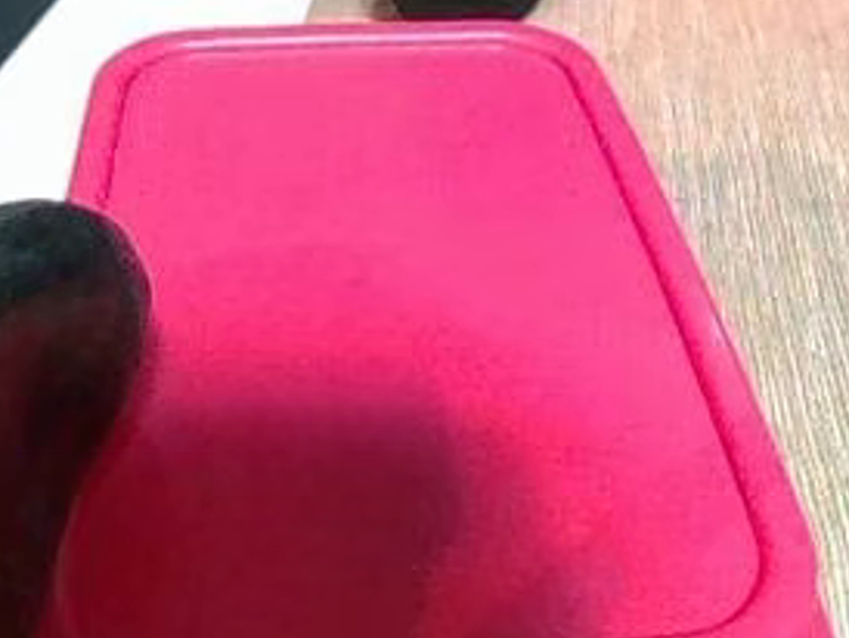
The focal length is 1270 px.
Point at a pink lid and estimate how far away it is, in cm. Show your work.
Position in the image: (416, 336)
Edge pixels: (103, 456), (779, 456)
Apparent size = 779 - 103 = 676 px
Actual size ≈ 5.8 cm
Depth = focal length * actual size / apparent size = 1270 * 5.8 / 676 = 10.9 cm
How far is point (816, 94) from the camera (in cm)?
27.8
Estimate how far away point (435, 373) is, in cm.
11.6
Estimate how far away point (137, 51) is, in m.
0.158
